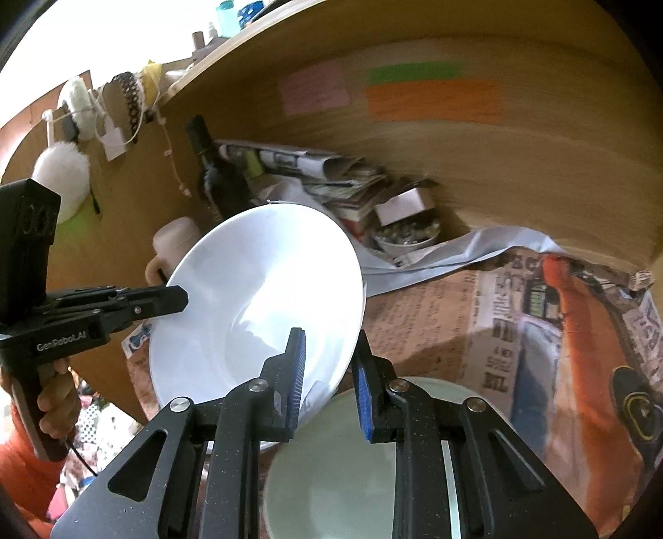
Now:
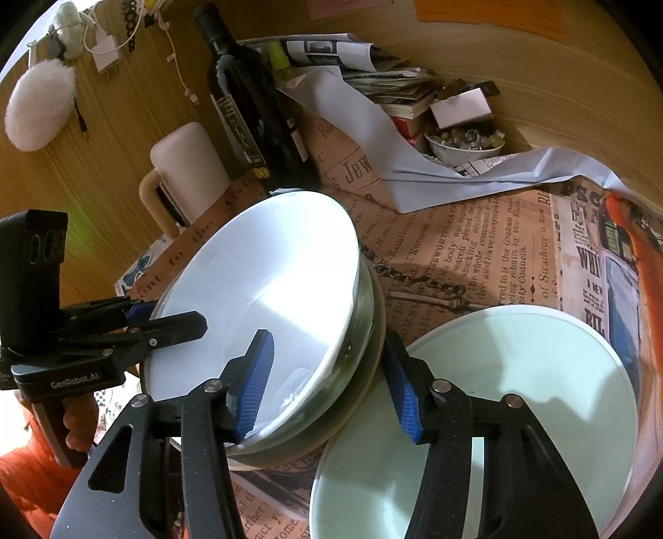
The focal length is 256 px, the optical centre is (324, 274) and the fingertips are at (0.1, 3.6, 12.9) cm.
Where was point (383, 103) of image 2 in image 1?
[335, 208]
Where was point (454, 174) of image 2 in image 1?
[391, 266]
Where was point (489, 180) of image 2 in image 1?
[422, 268]
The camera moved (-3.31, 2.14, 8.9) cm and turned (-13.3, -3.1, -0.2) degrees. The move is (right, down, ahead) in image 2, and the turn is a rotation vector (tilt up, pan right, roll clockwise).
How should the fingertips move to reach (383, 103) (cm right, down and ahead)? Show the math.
Match in image 1: (335, 208)
Lens distortion: too large to triangulate
Estimated depth ≈ 24.4 cm
Right of the camera ≈ 6.8 cm
Down from the camera ≈ -19.9 cm
From the fingertips = (right, down, depth) - fingertips = (6.8, -19.9, 24.4) - (0.1, 3.6, 12.9) = (6.7, -23.5, 11.5) cm
Between the fingers? no
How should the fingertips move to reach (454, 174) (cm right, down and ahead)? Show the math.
Match in image 1: (391, 266)
Lens distortion: too large to triangulate
Estimated depth ≈ 24.2 cm
Right of the camera ≈ 14.5 cm
Down from the camera ≈ -11.1 cm
From the fingertips = (right, down, depth) - fingertips = (14.5, -11.1, 24.2) - (0.1, 3.6, 12.9) = (14.4, -14.7, 11.3) cm
Between the fingers? no
